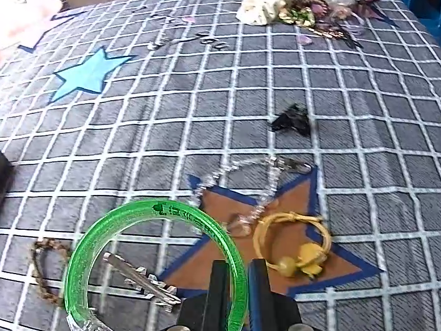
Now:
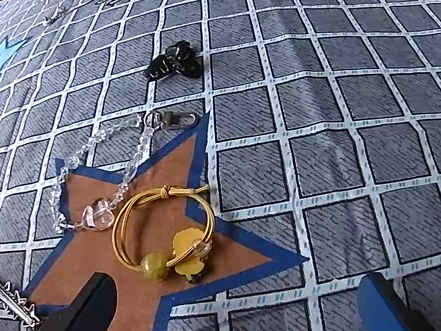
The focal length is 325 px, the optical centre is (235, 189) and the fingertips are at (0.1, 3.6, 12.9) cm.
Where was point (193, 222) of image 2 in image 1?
[311, 240]
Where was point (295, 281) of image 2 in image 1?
[376, 284]
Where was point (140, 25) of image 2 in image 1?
[252, 77]
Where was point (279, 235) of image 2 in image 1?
[366, 255]
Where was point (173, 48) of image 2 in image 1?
[292, 109]
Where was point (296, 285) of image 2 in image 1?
[377, 287]
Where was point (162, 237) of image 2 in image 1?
[289, 247]
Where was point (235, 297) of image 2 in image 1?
[339, 290]
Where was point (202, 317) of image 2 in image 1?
[317, 302]
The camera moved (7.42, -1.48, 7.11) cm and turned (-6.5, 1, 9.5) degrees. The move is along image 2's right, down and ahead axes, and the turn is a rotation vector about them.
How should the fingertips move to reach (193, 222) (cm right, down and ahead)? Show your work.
Match in image 1: (311, 240)
Lens distortion: small
Corrected for the turn = (311, 240) rotated by (6.5, -1, -9.5) degrees = (309, 190)
Parallax in x = 309 - 193 = 116 px
Pixels from centre = 309 - 235 = 74 px
Depth = (focal length * move right - pixels from centre * move ahead) / parallax = (325 * 7.42 - 74 * 7.11) / 116 = (2411.5 - 526.14) / 116 = 1885.36 / 116 = 16.3 cm
Right of the camera = (x - centre x) * depth / focal length = (193 - 235) * 16.3 / 325 = -2.1 cm
Down from the camera = (y - centre y) * depth / focal length = (222 - 189) * 16.3 / 325 = 1.7 cm
From the fingertips = (right, down, depth) - fingertips = (-2.1, 1.7, 16.3) - (0.1, 3.6, 12.9) = (-2.2, -1.9, 3.4) cm
Would the fingertips close on that exact spot? no
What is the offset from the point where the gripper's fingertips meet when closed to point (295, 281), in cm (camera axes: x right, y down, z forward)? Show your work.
Match in image 1: (376, 284)
Lens distortion: too large to triangulate
Depth by eye ≈ 13.6 cm
Right of the camera ≈ 2.6 cm
Down from the camera ≈ 4.0 cm
From the fingertips = (right, down, depth) - fingertips = (2.6, 4.0, 13.6) - (0.1, 3.6, 12.9) = (2.5, 0.4, 0.7) cm
Would the fingertips close on that exact spot? maybe
